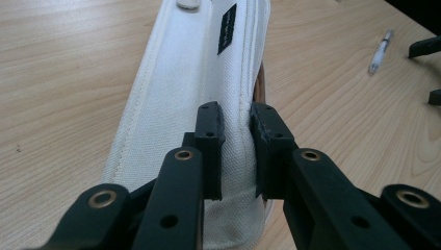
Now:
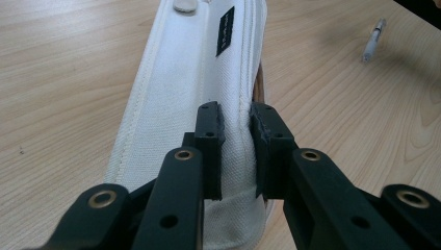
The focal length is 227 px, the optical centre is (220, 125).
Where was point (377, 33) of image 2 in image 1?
[384, 44]
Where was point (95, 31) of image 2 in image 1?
[100, 29]
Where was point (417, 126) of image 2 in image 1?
[424, 140]
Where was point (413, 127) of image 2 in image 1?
[420, 141]
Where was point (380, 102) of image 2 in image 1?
[386, 114]
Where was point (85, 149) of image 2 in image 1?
[85, 149]
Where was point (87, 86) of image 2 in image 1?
[90, 85]
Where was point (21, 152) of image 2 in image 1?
[18, 150]
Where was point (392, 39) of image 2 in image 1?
[400, 50]
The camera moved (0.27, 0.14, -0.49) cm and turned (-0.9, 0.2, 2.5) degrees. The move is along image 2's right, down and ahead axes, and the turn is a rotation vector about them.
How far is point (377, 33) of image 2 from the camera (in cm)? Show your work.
Match in image 1: (384, 44)
Lens distortion: small
Without the rotation = (384, 44) rotated by (0.9, -0.2, -2.5) degrees = (380, 33)
Parallax in x = 380 - 377 = 3 px, too small to triangulate
Depth by eye: about 33.6 cm
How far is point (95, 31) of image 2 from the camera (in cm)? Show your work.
Match in image 1: (100, 29)
Lens distortion: small
Without the rotation = (100, 29) rotated by (0.9, -0.2, -2.5) degrees = (94, 30)
Parallax in x = 94 - 95 = -1 px, too small to triangulate
Depth by eye: about 22.2 cm
